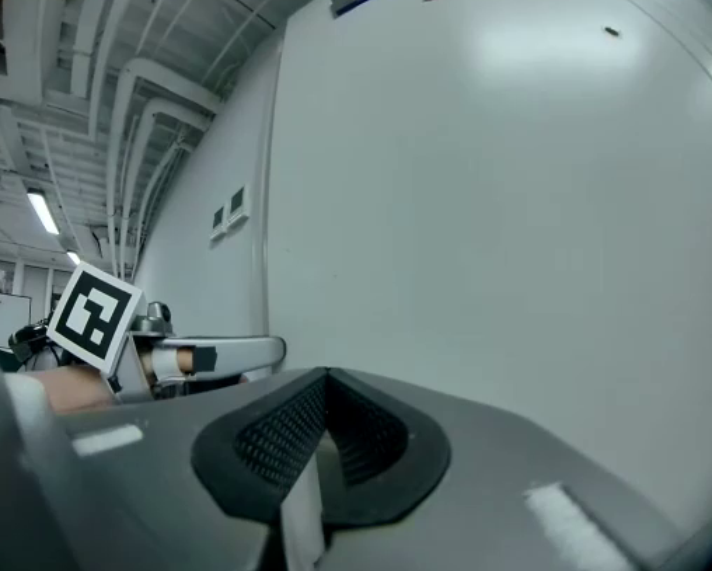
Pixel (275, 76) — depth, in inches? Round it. approx. 15 in
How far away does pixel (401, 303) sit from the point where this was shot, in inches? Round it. approx. 6 in
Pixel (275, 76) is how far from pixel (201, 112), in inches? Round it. approx. 26 in
